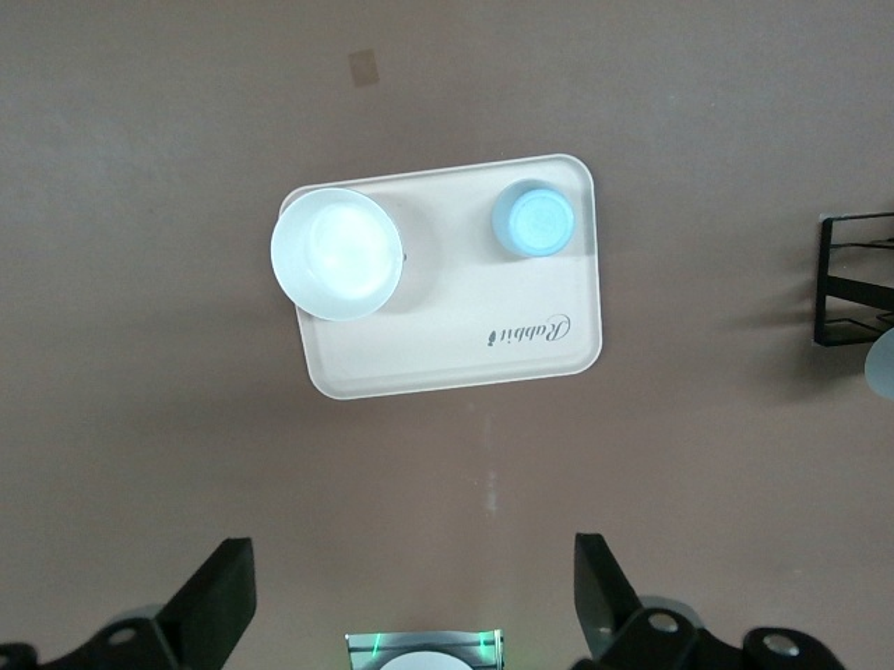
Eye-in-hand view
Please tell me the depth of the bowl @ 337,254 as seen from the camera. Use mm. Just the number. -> 524
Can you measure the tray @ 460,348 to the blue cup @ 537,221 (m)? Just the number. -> 0.172
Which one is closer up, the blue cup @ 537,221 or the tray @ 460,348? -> blue cup
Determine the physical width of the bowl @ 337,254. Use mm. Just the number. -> 119
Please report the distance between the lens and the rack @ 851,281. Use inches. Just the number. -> 19.6
